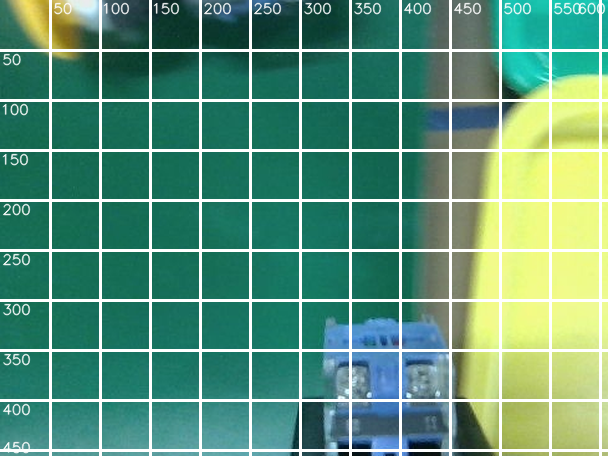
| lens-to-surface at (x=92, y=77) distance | 16.6 centimeters |
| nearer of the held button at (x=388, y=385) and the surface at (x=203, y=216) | the held button at (x=388, y=385) |
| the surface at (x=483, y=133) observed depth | 24.3 centimeters |
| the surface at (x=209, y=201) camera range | 17.7 centimeters |
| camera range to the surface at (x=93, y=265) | 18.0 centimeters |
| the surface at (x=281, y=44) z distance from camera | 16.6 centimeters |
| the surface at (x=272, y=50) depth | 16.7 centimeters |
